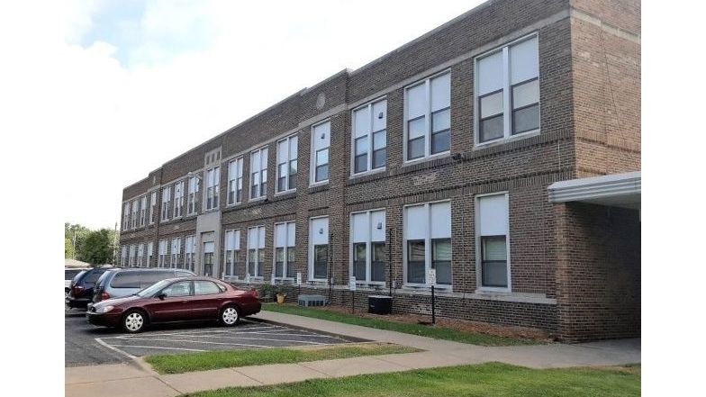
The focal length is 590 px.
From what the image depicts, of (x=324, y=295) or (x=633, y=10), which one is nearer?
(x=633, y=10)

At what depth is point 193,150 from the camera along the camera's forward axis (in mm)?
40344

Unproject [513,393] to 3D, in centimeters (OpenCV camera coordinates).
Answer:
(205, 249, 754)

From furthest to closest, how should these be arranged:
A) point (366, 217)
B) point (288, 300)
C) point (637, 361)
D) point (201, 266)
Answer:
point (201, 266), point (288, 300), point (366, 217), point (637, 361)

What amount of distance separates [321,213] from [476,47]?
32.8ft

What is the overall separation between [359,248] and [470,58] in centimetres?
814

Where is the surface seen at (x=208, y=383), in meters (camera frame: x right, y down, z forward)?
(-1.96, 2.50, 8.02)

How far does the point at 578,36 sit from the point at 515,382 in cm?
957

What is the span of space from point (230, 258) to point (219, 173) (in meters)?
5.82

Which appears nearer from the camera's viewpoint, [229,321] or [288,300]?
[229,321]

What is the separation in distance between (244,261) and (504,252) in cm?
1816

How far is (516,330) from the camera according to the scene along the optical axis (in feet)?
47.2

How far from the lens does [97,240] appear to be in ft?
227

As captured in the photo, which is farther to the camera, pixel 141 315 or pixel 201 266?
pixel 201 266

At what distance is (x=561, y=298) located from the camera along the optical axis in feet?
44.7

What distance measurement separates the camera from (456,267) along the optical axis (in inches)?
662

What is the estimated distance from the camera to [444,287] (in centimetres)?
1736

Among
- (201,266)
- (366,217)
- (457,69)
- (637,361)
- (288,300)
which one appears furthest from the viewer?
(201,266)

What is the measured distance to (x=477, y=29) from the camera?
56.1ft

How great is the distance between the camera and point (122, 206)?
58.0 meters

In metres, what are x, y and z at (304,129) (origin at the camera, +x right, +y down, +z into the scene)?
(-2.13, -3.06, 26.14)

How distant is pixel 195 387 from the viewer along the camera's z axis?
25.4 ft

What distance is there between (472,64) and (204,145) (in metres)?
24.7
